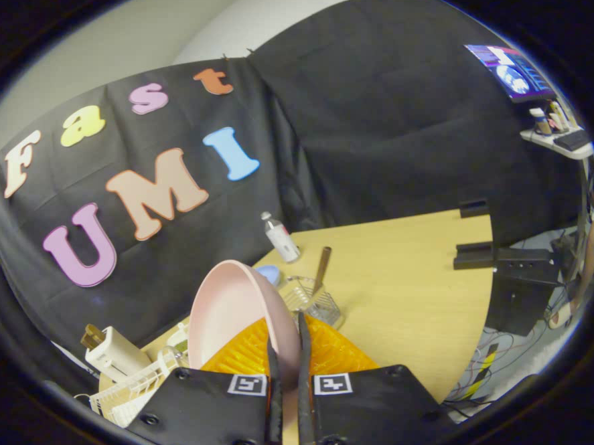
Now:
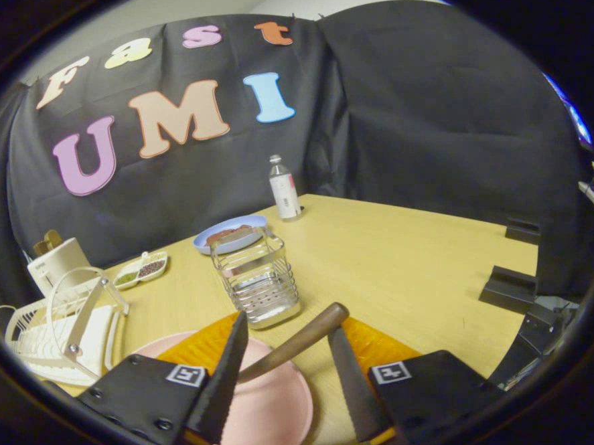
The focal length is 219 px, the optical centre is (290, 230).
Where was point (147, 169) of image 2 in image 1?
[146, 250]
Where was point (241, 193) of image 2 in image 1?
[238, 250]
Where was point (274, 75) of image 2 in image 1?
[229, 130]
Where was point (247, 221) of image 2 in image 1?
[262, 272]
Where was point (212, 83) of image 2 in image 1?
[177, 152]
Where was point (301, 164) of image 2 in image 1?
[279, 209]
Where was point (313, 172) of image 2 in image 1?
[291, 213]
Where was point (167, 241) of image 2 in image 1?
[185, 308]
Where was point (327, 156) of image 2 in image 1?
[298, 194]
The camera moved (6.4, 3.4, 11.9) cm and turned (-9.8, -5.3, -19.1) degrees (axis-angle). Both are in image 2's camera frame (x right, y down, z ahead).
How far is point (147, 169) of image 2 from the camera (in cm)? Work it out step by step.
Match in image 1: (146, 250)
Lens distortion: too large to triangulate
Estimated depth: about 66.9 cm
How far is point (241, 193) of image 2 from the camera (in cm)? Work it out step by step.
Match in image 1: (238, 250)
Lens distortion: too large to triangulate
Estimated depth: about 86.7 cm
